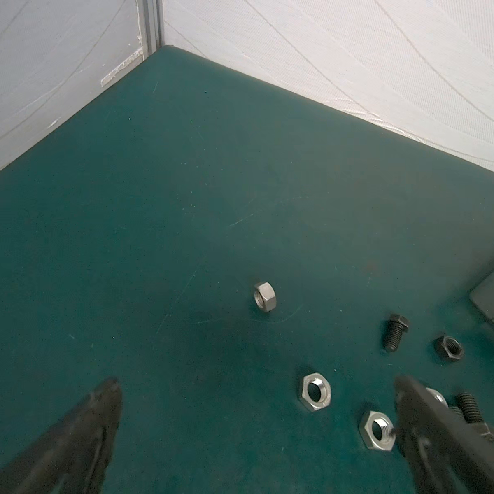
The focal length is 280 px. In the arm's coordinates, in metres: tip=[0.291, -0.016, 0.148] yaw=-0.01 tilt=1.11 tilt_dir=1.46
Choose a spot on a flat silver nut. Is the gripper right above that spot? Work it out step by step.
Flat silver nut: pixel (315, 391)
Where the gripper would land: (218, 431)
Offset right in the image ≈ 0.079 m
Offset up in the image ≈ 0.026 m
Image right, in the arm's axes = (cos(yaw), sin(yaw)) = (cos(-0.01), sin(-0.01)) = (1.000, -0.010)
Image up, in the arm's axes = (-sin(yaw), cos(yaw)) = (0.010, 1.000)
Move = offset right * image right + offset up * image up = 0.079 * (1.000, -0.010) + 0.026 * (0.010, 1.000) = (0.079, 0.025) m
New position = tip + move = (0.291, -0.016) + (0.079, 0.025) = (0.370, 0.009) m
Distance to move = sqrt(0.079^2 + 0.025^2) = 0.083 m
Lined up (within 0.02 m)? 0.083 >= 0.02, so no
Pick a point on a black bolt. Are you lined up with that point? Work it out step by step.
Black bolt: pixel (394, 334)
Where the gripper would land: (218, 431)
Offset right in the image ≈ 0.160 m
Offset up in the image ≈ 0.072 m
Image right, in the arm's axes = (cos(yaw), sin(yaw)) = (cos(-0.01), sin(-0.01)) = (1.000, -0.010)
Image up, in the arm's axes = (-sin(yaw), cos(yaw)) = (0.010, 1.000)
Move = offset right * image right + offset up * image up = 0.160 * (1.000, -0.010) + 0.072 * (0.010, 1.000) = (0.161, 0.070) m
New position = tip + move = (0.291, -0.016) + (0.161, 0.070) = (0.452, 0.054) m
Distance to move = sqrt(0.161^2 + 0.070^2) = 0.176 m
Lined up (within 0.02 m)? 0.176 >= 0.02, so no
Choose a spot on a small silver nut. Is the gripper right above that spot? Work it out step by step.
Small silver nut: pixel (264, 295)
Where the gripper would land: (218, 431)
Offset right in the image ≈ 0.033 m
Offset up in the image ≈ 0.095 m
Image right, in the arm's axes = (cos(yaw), sin(yaw)) = (cos(-0.01), sin(-0.01)) = (1.000, -0.010)
Image up, in the arm's axes = (-sin(yaw), cos(yaw)) = (0.010, 1.000)
Move = offset right * image right + offset up * image up = 0.033 * (1.000, -0.010) + 0.095 * (0.010, 1.000) = (0.034, 0.095) m
New position = tip + move = (0.291, -0.016) + (0.034, 0.095) = (0.325, 0.079) m
Distance to move = sqrt(0.034^2 + 0.095^2) = 0.101 m
Lined up (within 0.02 m)? 0.101 >= 0.02, so no
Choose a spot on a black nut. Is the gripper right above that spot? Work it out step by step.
Black nut: pixel (449, 348)
Where the gripper would land: (218, 431)
Offset right in the image ≈ 0.224 m
Offset up in the image ≈ 0.064 m
Image right, in the arm's axes = (cos(yaw), sin(yaw)) = (cos(-0.01), sin(-0.01)) = (1.000, -0.010)
Image up, in the arm's axes = (-sin(yaw), cos(yaw)) = (0.010, 1.000)
Move = offset right * image right + offset up * image up = 0.224 * (1.000, -0.010) + 0.064 * (0.010, 1.000) = (0.225, 0.062) m
New position = tip + move = (0.291, -0.016) + (0.225, 0.062) = (0.516, 0.046) m
Distance to move = sqrt(0.225^2 + 0.062^2) = 0.233 m
Lined up (within 0.02 m)? 0.233 >= 0.02, so no
